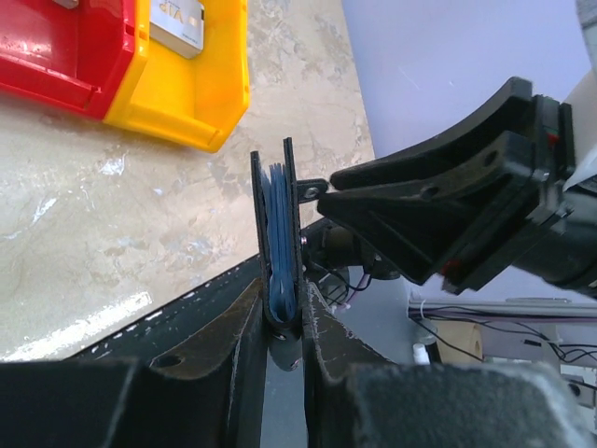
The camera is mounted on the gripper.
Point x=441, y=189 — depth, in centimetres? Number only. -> 17.1
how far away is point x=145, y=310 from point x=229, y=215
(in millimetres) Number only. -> 147
